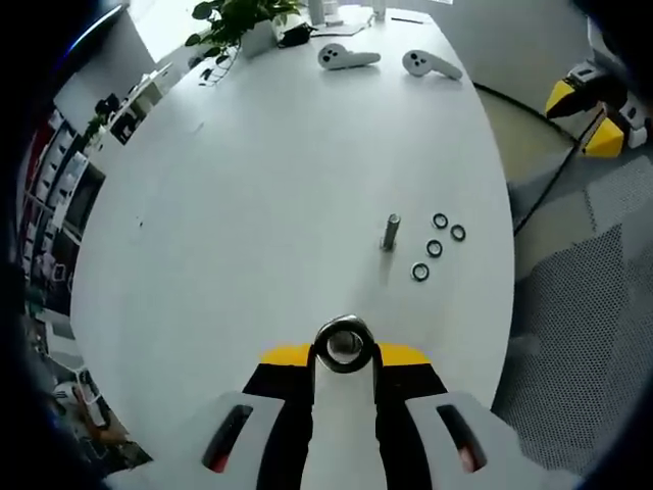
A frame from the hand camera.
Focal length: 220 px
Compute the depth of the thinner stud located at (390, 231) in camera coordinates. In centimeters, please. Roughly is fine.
~18cm
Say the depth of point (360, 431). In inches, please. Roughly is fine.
~6in
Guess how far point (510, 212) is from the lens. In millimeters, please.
~215mm
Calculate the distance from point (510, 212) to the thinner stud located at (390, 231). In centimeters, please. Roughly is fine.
~19cm
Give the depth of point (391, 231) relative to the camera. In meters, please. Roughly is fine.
~0.18m
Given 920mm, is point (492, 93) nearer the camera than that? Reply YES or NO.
NO
